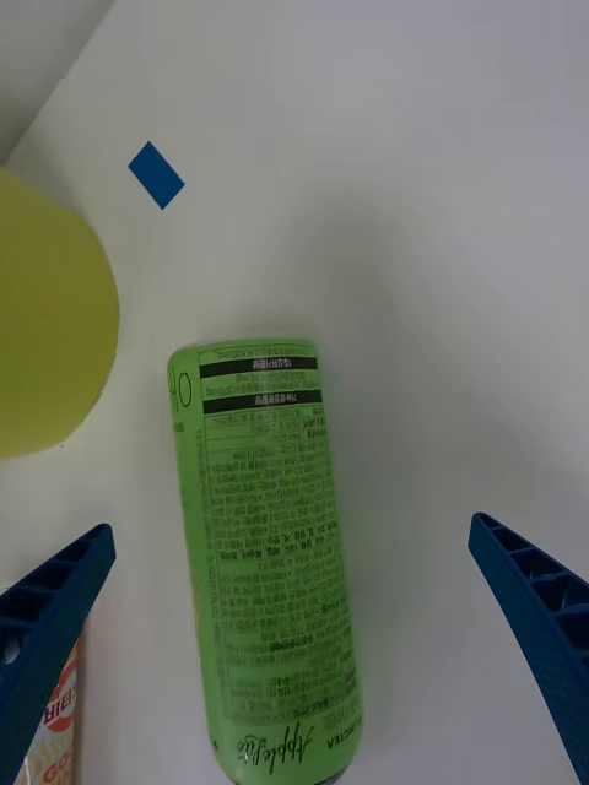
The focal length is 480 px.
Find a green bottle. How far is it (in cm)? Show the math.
Pixel: (263, 528)
Edge pixels: (191, 573), (341, 555)
Apparent size = √((341 - 191)² + (573 - 555)²) = 151 px
True size ≈ 5.6 cm
Depth = focal length × true size / apparent size = 480 × 5.6 / 151 = 17.8 cm
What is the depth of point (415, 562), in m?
0.207
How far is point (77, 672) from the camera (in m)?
0.269
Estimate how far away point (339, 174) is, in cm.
22.6
